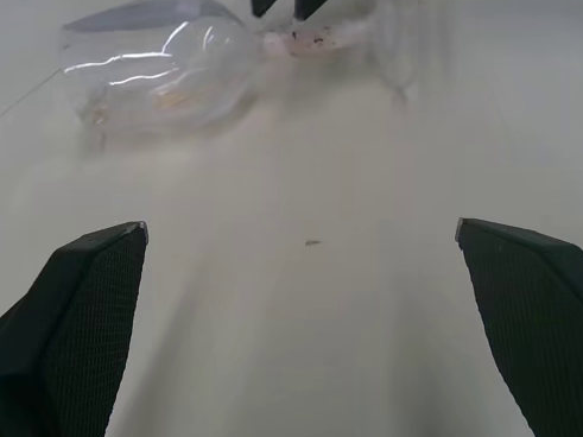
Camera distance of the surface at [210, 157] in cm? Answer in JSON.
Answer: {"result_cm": 23.1}
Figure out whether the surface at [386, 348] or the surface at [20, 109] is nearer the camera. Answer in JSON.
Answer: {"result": "surface at [386, 348]"}
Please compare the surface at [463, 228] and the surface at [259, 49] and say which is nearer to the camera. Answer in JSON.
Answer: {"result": "surface at [463, 228]"}
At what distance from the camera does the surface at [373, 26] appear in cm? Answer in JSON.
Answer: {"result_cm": 30.3}
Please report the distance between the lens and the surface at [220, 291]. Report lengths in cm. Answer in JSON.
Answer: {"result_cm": 17.3}
